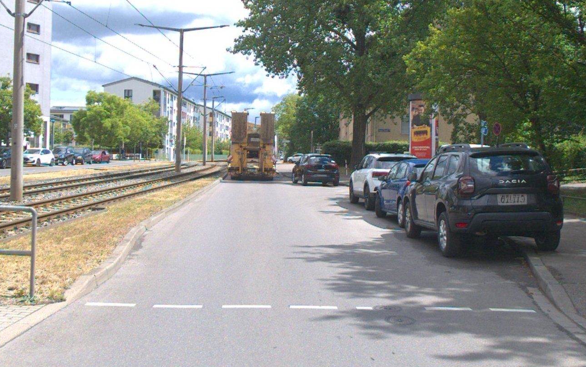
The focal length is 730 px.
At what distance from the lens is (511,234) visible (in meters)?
12.0

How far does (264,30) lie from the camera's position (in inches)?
1660

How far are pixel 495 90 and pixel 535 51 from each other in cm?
222

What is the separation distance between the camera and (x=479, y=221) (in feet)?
36.0

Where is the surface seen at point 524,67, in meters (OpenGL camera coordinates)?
(7.89, 3.77, -24.99)

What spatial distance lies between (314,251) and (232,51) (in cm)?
3367

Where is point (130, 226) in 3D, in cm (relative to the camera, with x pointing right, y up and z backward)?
(-320, -81, -1438)

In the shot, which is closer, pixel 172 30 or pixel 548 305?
pixel 548 305

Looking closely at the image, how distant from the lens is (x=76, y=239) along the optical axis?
1195 cm

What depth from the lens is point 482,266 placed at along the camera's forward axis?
34.4ft

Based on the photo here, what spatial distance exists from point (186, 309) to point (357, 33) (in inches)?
1635

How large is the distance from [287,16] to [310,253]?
109 feet

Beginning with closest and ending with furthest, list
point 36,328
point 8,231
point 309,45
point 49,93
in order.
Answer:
point 36,328 < point 8,231 < point 309,45 < point 49,93

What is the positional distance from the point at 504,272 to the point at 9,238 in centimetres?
784

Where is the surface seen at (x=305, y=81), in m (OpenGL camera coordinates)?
(0.82, 6.09, -45.89)

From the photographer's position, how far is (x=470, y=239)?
38.2ft

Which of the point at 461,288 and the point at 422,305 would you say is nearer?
the point at 422,305

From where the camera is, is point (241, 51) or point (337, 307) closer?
point (337, 307)

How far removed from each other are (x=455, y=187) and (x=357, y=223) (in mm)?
5431

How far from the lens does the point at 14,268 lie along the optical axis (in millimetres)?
8934

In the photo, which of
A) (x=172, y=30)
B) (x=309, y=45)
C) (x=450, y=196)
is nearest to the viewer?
(x=450, y=196)

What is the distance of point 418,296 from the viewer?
824cm

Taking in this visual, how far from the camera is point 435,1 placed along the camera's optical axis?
4391 cm
